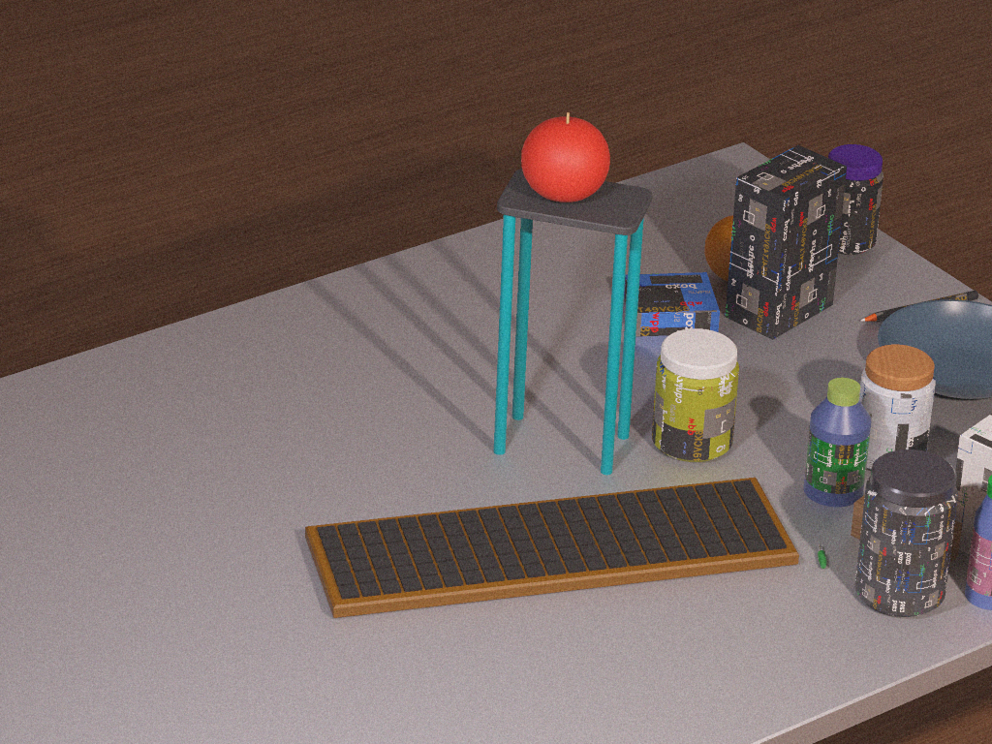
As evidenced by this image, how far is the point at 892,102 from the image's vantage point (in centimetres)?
536.8

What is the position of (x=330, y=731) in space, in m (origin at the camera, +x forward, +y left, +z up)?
(2.945, 0.140, -0.305)

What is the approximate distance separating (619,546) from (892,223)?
1.965 metres

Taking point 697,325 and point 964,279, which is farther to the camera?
point 964,279

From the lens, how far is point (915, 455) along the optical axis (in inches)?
121.92

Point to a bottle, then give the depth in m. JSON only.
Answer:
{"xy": [838, 447], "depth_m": 3.227}

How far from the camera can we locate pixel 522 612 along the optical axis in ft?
10.173

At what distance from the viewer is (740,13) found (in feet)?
18.425

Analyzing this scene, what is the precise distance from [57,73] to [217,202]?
47.9 centimetres

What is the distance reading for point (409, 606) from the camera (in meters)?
3.095

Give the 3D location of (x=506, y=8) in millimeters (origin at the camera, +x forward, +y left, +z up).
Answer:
(5600, -16, 587)

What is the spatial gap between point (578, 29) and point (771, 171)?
210.2cm

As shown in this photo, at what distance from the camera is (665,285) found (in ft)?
11.636

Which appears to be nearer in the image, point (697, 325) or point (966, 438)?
point (966, 438)

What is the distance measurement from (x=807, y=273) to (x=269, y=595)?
0.723 meters

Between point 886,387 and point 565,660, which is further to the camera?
point 886,387

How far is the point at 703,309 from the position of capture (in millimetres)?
3508

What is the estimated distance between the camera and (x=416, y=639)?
3.060m
